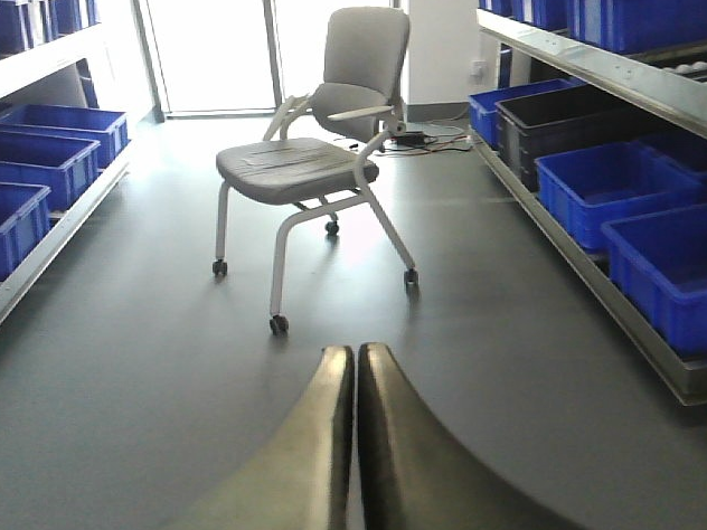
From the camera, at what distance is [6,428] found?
1418 mm

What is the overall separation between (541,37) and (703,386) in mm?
1147

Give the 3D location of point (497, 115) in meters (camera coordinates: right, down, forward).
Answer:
(0.583, -0.607, 2.236)

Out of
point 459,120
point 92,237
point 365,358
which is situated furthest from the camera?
point 459,120

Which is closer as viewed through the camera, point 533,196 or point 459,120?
point 533,196

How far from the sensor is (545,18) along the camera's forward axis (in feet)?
5.637

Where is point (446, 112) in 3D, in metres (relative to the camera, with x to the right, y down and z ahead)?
(0.629, -1.031, 3.706)

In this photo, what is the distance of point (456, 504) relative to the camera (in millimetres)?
64

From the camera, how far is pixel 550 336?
1.631 metres

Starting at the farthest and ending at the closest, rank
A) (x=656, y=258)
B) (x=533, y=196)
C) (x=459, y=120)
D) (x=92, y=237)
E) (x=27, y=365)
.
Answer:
(x=459, y=120) → (x=92, y=237) → (x=533, y=196) → (x=27, y=365) → (x=656, y=258)

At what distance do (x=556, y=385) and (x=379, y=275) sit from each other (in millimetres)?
730

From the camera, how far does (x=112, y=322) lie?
1.803 meters

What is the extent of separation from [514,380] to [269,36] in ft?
10.087

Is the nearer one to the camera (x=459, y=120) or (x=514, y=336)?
(x=514, y=336)

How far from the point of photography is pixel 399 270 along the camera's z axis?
6.575 ft

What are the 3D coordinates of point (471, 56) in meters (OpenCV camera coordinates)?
(0.757, -1.341, 3.527)

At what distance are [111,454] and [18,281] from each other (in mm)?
672

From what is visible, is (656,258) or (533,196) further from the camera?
(533,196)

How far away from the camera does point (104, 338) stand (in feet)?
5.685

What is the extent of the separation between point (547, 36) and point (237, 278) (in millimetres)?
1312

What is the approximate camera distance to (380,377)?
10.0cm

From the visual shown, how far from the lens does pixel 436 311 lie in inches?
69.66

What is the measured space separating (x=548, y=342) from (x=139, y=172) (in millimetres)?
2351
